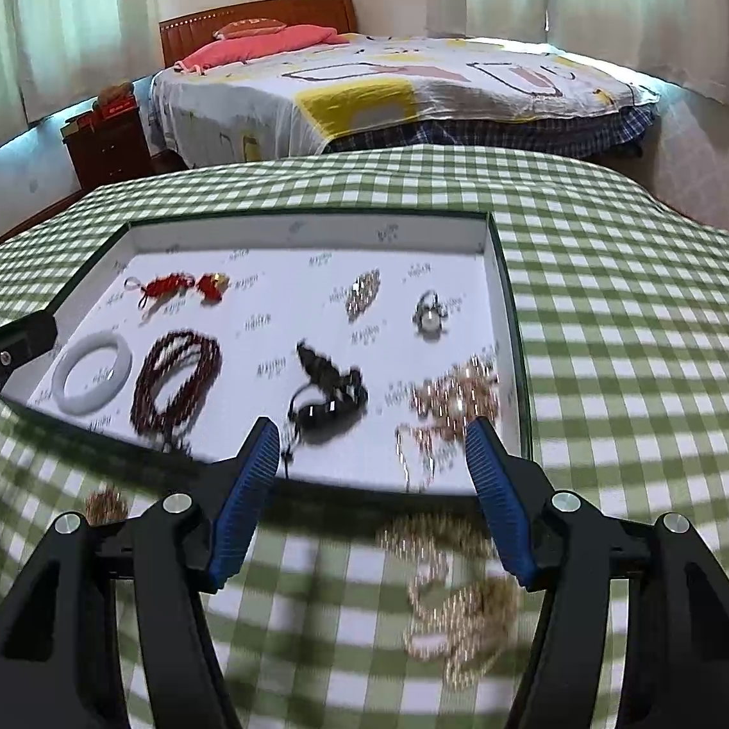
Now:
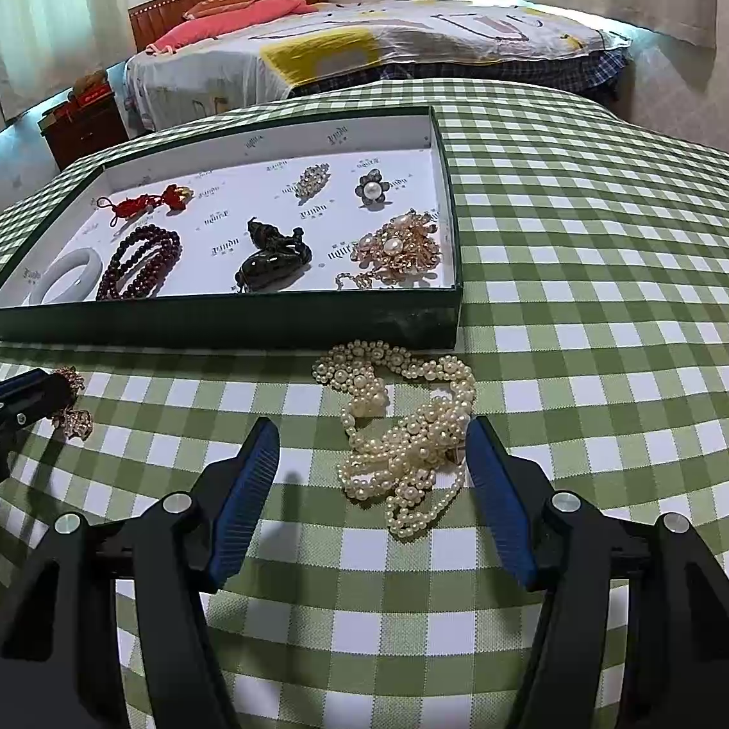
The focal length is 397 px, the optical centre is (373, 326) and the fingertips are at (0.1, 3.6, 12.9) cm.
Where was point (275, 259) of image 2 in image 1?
[333, 409]
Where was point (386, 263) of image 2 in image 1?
[447, 418]
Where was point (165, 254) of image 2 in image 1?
[205, 368]
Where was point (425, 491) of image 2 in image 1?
[476, 651]
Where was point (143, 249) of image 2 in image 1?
[179, 350]
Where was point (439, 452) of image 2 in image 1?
[493, 626]
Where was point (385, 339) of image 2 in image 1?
[447, 511]
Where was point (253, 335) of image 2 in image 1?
[312, 492]
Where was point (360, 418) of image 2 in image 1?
[423, 591]
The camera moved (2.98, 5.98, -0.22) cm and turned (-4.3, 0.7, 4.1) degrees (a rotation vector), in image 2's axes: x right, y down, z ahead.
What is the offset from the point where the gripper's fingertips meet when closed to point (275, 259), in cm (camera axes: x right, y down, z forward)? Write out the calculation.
Same point in image 1: (333, 409)
Lens distortion: small
With the camera's turn undone = (333, 409) rotated by (4.3, -0.7, -4.1) degrees = (334, 381)
Disparity in y = 381 − 259 = 122 px
Pixels from centre = 381 − 326 = 55 px
Depth = (focal length × move down − pixels from centre × move ahead) / disparity = (397 × 5.98 − 55 × (-0.22)) / 122 = (2374.06 − (-12.1)) / 122 = 2386.16 / 122 = 19.6 cm
Right of the camera ≈ -5.0 cm
Down from the camera ≈ -3.4 cm
Offset = (right, down, depth) − fingertips = (-5.0, -3.4, 19.6) − (0.1, 3.6, 12.9) = (-5.1, -7.0, 6.7) cm
Would closing now pinch that exact spot? no
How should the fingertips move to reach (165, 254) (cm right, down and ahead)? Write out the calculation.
Same point in image 1: (205, 368)
Lens distortion: too large to triangulate
Depth ≈ 21.8 cm
Right of the camera ≈ -12.9 cm
Down from the camera ≈ -4.5 cm
Offset = (right, down, depth) − fingertips = (-12.9, -4.5, 21.8) − (0.1, 3.6, 12.9) = (-13.0, -8.1, 8.9) cm
Would closing now pinch that exact spot? no
